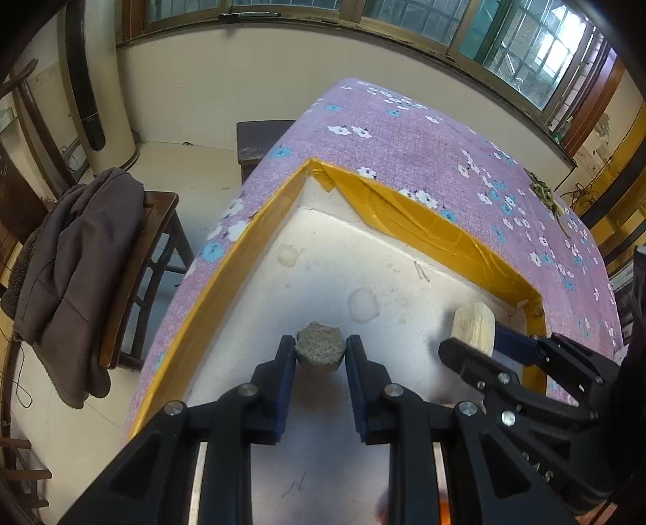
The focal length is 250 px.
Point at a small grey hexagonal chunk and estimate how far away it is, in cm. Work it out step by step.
Pixel: (320, 353)
Opposite edges: (314, 370), (325, 324)
Apparent span = sqrt((325 - 314)**2 + (370 - 324)**2) = 47 px
Real span ~ 2.2 cm
Distance from the camera = focal length * real span / apparent span = 250 * 2.2 / 47 = 11.7 cm
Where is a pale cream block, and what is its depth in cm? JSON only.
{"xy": [474, 323], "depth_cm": 12.8}
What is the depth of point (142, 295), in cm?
48.8
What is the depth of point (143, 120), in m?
1.119
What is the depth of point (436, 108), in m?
0.837
